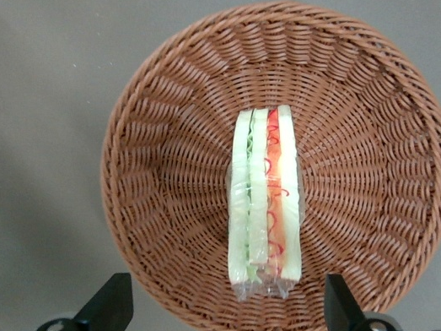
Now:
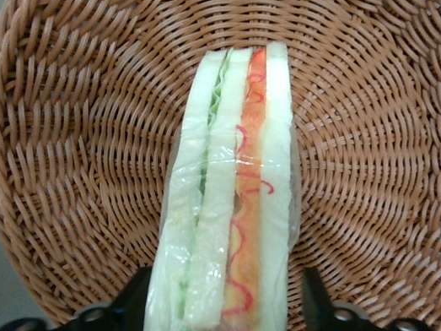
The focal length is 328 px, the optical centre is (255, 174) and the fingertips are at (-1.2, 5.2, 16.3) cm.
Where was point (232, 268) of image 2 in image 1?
[271, 235]
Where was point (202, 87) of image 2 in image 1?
[240, 135]
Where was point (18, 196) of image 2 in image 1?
[123, 207]
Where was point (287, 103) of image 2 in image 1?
[293, 143]
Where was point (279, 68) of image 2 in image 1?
[286, 121]
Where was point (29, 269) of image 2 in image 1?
[132, 255]
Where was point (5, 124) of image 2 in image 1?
[118, 163]
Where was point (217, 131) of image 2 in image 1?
[253, 162]
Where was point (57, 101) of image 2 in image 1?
[144, 146]
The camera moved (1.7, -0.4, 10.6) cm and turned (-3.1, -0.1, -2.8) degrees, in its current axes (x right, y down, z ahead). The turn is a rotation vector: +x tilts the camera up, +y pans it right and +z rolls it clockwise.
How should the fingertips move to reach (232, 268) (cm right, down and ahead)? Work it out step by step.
Same point in image 1: (271, 235)
Lens distortion: small
Without the rotation = (271, 235) rotated by (3.1, 0.1, 2.8) degrees = (269, 218)
Disparity in y = 218 − 268 = -50 px
Pixels from centre = 218 − 174 = 44 px
Depth = (focal length × move down − pixels from centre × move ahead) / disparity = (328 × (-0.4) − 44 × 10.6) / (-50) = (-131.2 − 466.4) / (-50) = -597.6 / (-50) = 12.0 cm
Right of the camera = (x − centre x) × depth / focal length = (232 − 255) × 12.0 / 328 = -0.8 cm
Down from the camera = (y − centre y) × depth / focal length = (268 − 174) × 12.0 / 328 = 3.4 cm
Offset = (right, down, depth) − fingertips = (-0.8, 3.4, 12.0) − (-1.2, 5.2, 16.3) = (0.4, -1.8, -4.3) cm
Would closing now pinch that exact spot? no
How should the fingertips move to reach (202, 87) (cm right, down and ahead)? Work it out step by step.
Same point in image 1: (240, 135)
Lens distortion: small
Without the rotation = (240, 135) rotated by (3.1, 0.1, 2.8) degrees = (243, 116)
Disparity in x = 243 − 202 = 41 px
Pixels from centre = 243 − 255 = -12 px
Depth = (focal length × move right − pixels from centre × move ahead) / disparity = (328 × 1.7 − (-12) × 10.6) / 41 = (557.6 − (-127.2)) / 41 = 684.8 / 41 = 16.7 cm
Right of the camera = (x − centre x) × depth / focal length = (202 − 255) × 16.7 / 328 = -2.7 cm
Down from the camera = (y − centre y) × depth / focal length = (87 − 174) × 16.7 / 328 = -4.4 cm
Offset = (right, down, depth) − fingertips = (-2.7, -4.4, 16.7) − (-1.2, 5.2, 16.3) = (-1.5, -9.6, 0.4) cm
Would closing now pinch that exact spot? no
